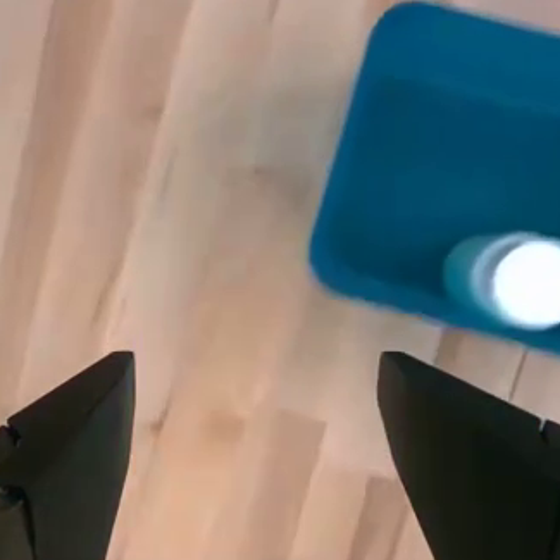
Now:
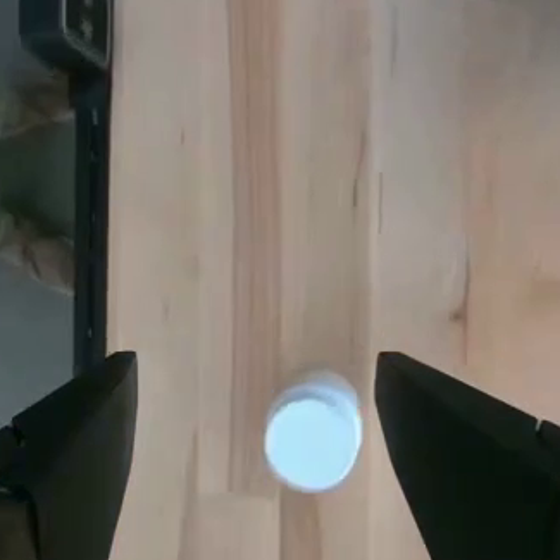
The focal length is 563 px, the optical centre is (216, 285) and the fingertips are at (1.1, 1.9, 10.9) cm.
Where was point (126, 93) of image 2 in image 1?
out of view
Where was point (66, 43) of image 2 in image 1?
out of view
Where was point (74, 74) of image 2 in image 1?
out of view
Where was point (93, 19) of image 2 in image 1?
out of view
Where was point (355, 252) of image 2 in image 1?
[89, 353]
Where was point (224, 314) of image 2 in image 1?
out of view
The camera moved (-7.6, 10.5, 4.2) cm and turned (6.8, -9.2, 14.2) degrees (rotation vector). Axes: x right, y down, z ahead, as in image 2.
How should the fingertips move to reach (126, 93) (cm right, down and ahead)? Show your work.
Same point in image 1: out of view, so can't triangulate
Depth: about 31.3 cm
Right of the camera = (x - centre x) * depth / focal length = (126 - 216) * 31.3 / 563 = -5.0 cm
Down from the camera = (y - centre y) * depth / focal length = (93 - 285) * 31.3 / 563 = -10.7 cm
Offset = (right, down, depth) - fingertips = (-5.0, -10.7, 31.3) - (1.1, 1.9, 10.9) = (-6.1, -12.6, 20.4) cm
Would closing now pinch that exact spot? no
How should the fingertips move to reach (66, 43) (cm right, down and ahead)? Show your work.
Same point in image 1: out of view, so can't triangulate
Depth: about 26.8 cm
Right of the camera = (x - centre x) * depth / focal length = (66 - 216) * 26.8 / 563 = -7.1 cm
Down from the camera = (y - centre y) * depth / focal length = (43 - 285) * 26.8 / 563 = -11.5 cm
Offset = (right, down, depth) - fingertips = (-7.1, -11.5, 26.8) - (1.1, 1.9, 10.9) = (-8.2, -13.4, 15.9) cm
Would closing now pinch that exact spot? no
